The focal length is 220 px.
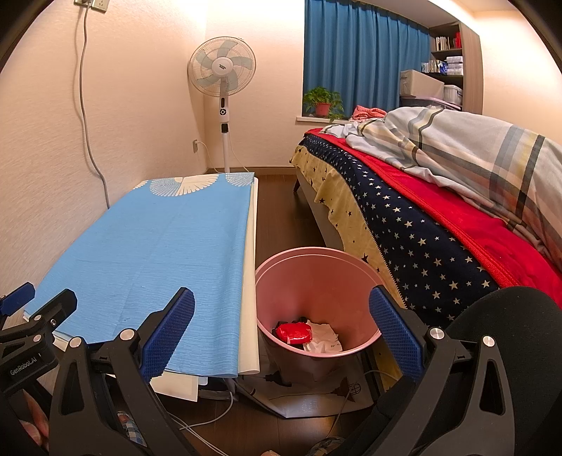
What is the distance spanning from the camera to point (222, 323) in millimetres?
247

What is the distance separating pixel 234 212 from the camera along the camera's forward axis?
19.52 inches

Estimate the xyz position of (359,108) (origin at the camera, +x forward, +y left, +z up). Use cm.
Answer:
(184.9, -80.3, 125.0)

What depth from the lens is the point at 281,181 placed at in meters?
1.661

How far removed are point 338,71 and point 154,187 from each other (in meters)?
2.226

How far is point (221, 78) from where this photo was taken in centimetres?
108.8

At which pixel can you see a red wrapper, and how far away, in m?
(293, 333), 0.444 m

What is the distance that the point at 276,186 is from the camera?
1584 millimetres

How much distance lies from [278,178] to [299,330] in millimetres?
1431

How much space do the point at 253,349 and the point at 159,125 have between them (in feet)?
3.303

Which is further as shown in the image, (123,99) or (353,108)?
(353,108)

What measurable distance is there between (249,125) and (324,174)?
3.591ft

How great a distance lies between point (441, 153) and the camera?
33.6cm

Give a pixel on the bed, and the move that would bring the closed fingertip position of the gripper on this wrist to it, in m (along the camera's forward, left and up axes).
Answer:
(422,246), offset (0.126, -0.196, 0.014)

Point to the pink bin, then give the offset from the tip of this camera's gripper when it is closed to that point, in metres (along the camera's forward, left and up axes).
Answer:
(316,281), offset (0.343, -0.079, -0.078)

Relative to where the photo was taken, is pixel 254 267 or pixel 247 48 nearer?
pixel 254 267

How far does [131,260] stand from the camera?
0.340 meters

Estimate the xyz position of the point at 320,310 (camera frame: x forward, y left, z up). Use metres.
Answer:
(0.514, -0.101, -0.202)

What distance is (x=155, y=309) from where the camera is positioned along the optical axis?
0.255 m

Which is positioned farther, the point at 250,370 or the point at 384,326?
the point at 250,370
